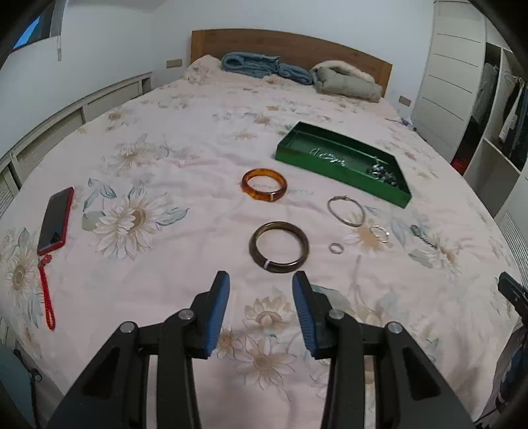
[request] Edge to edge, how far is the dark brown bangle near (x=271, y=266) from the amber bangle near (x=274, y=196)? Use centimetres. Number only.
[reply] 5.2
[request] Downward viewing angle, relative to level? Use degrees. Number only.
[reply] 45
